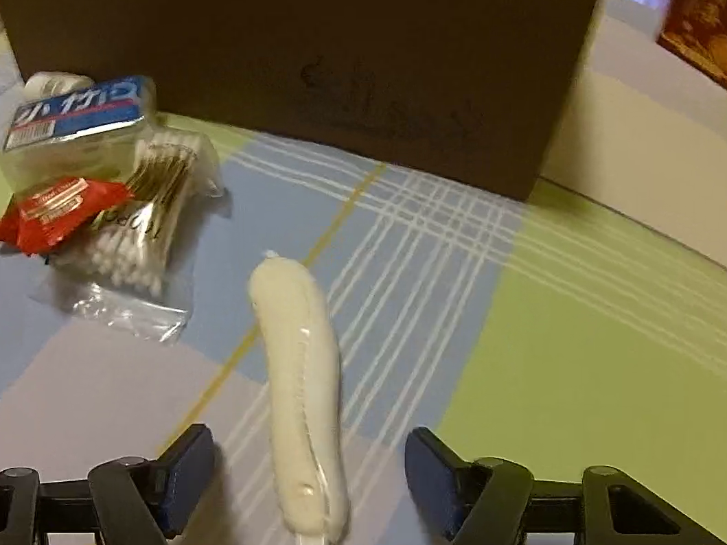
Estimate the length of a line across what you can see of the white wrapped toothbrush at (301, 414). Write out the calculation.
True span ≈ 2.3 cm
Opposite edges: (268, 419), (340, 409)
Apparent span = √((340 − 268)² + (419 − 409)²) = 73 px
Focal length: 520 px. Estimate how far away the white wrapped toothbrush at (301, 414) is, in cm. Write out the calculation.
Depth = focal length × true span / apparent span = 520 × 2.3 / 73 = 16.4 cm
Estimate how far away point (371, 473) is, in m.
0.161
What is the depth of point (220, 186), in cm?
22.3
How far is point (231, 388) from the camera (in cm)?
17.9
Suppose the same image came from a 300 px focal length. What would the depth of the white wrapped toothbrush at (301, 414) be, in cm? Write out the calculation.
Depth = focal length × true span / apparent span = 300 × 2.3 / 73 = 9.5 cm
